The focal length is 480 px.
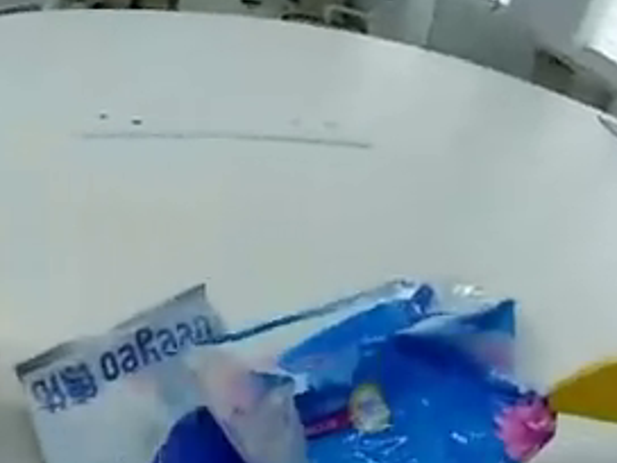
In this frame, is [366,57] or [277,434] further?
[366,57]

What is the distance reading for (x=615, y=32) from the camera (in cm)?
215.8

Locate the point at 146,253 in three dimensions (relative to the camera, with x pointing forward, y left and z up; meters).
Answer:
(0.282, 0.099, -0.011)

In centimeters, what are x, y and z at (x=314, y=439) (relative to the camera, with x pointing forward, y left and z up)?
(13.9, -0.2, -6.4)

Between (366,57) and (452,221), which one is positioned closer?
(452,221)

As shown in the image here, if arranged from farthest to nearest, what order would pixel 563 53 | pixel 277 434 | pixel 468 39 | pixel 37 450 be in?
pixel 563 53 > pixel 468 39 > pixel 37 450 > pixel 277 434

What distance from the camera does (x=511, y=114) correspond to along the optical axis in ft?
2.635

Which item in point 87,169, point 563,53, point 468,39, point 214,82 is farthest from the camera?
point 563,53

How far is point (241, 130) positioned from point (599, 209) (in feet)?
1.534

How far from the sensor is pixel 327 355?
0.165 metres

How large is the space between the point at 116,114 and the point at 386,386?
1.253ft

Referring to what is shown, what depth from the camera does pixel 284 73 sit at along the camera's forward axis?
63.3 centimetres

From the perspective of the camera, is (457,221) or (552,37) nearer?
(457,221)

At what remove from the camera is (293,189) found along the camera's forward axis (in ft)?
1.251

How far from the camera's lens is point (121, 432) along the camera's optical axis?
17.4 centimetres

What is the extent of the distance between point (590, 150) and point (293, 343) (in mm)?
872

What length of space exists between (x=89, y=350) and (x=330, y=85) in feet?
1.719

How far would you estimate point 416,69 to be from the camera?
33.87 inches

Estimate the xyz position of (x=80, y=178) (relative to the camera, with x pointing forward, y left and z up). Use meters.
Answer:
(0.333, 0.171, 0.045)

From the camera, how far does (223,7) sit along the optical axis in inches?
115.48

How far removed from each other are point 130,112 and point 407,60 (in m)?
0.639

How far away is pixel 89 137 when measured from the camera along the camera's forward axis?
386 mm

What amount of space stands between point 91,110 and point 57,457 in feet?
1.200
